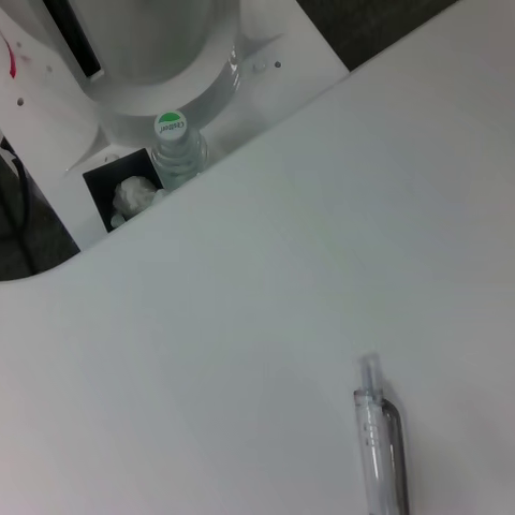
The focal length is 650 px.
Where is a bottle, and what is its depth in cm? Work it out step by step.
Location: (179, 150)
Edge pixels: (151, 160), (201, 135)
Apparent size = sqrt((201 - 151)^2 + (160 - 135)^2) = 56 px
True size: about 5.5 cm
Distance from the camera = focal length * true size / apparent size = 650 * 5.5 / 56 = 63.8 cm
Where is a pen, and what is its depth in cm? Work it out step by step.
Location: (374, 440)
Edge pixels: (360, 437), (388, 434)
Apparent size = sqrt((388 - 360)^2 + (437 - 434)^2) = 28 px
True size: about 1.0 cm
Distance from the camera = focal length * true size / apparent size = 650 * 1.0 / 28 = 23.2 cm
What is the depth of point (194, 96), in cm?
67.9
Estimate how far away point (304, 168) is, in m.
0.256
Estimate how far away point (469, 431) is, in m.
0.238
